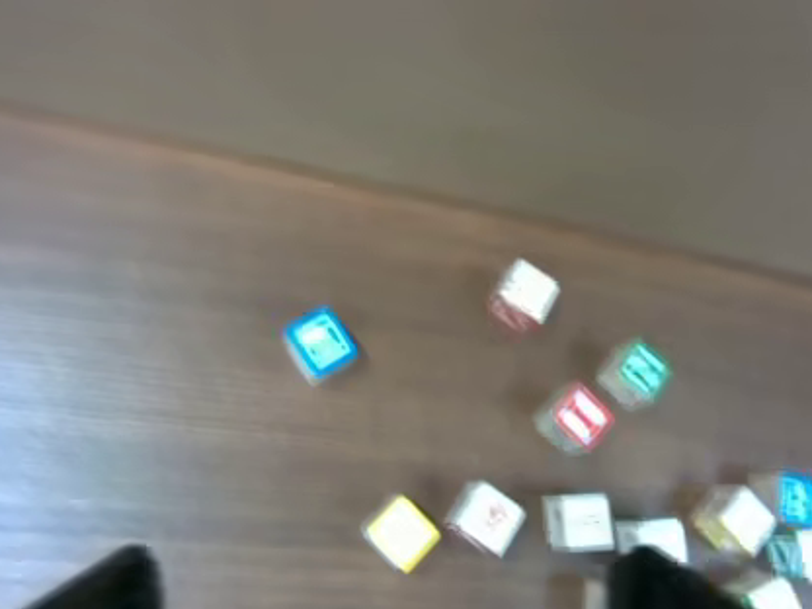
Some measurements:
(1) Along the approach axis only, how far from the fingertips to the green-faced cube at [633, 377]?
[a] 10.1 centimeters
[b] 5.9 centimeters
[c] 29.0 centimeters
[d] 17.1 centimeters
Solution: [c]
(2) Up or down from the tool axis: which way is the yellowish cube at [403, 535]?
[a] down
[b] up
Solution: [a]
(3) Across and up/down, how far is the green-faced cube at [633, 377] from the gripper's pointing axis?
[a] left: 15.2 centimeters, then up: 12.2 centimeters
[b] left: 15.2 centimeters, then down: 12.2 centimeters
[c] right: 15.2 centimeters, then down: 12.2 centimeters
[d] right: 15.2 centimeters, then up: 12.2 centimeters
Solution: [c]
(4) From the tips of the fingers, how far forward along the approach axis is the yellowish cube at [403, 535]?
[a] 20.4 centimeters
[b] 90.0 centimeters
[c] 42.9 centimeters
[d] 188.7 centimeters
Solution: [a]
